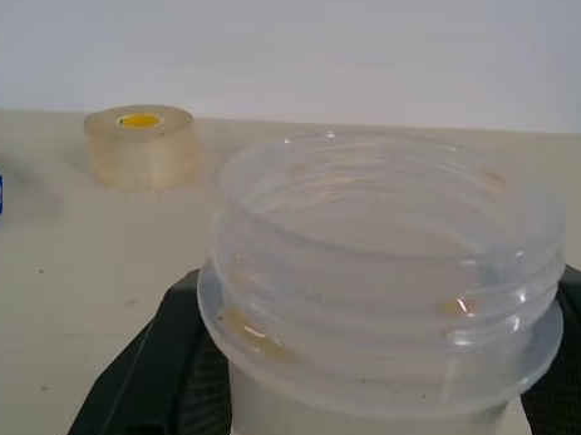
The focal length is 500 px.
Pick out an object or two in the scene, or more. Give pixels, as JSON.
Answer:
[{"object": "emptied clear cup", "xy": [382, 306]}]

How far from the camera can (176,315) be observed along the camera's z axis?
72mm

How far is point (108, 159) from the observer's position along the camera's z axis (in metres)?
0.471

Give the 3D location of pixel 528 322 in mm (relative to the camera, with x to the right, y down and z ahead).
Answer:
(34, 15, 67)

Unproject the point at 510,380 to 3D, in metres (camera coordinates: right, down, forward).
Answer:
(0.031, 0.023, 0.066)

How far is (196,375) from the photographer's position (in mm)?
64

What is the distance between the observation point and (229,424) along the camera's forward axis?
0.243 feet

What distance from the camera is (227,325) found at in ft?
0.228

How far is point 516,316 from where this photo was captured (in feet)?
0.219

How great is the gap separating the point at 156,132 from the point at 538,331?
0.438m

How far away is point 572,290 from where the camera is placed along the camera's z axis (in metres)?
0.072

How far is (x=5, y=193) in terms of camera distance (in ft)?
1.521
